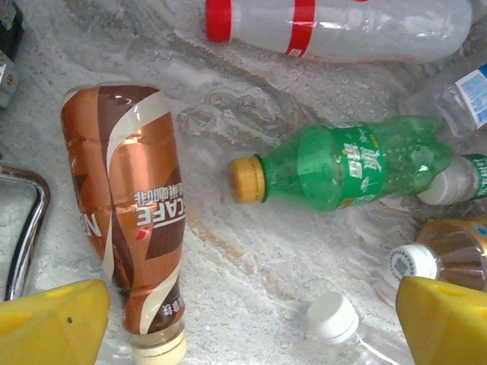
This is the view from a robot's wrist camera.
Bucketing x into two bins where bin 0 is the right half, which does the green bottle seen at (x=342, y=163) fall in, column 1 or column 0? column 0
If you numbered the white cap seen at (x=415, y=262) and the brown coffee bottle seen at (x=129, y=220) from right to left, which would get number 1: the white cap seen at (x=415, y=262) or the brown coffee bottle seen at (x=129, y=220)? the white cap
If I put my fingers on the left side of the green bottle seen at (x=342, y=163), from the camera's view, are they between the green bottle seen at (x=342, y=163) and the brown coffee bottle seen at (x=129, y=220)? yes
